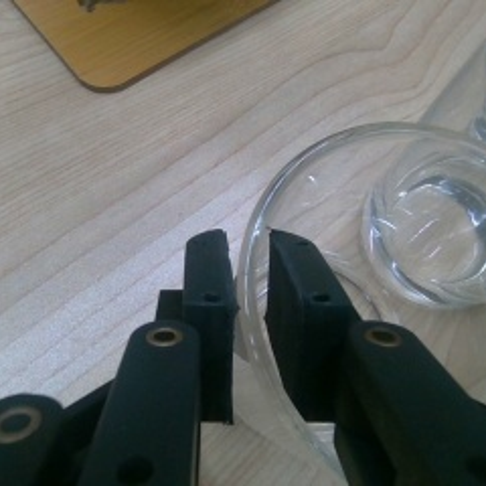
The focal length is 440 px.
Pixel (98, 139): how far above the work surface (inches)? 0.0 inches.
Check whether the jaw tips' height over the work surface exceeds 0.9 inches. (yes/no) Yes.
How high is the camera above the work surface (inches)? 6.2 inches.
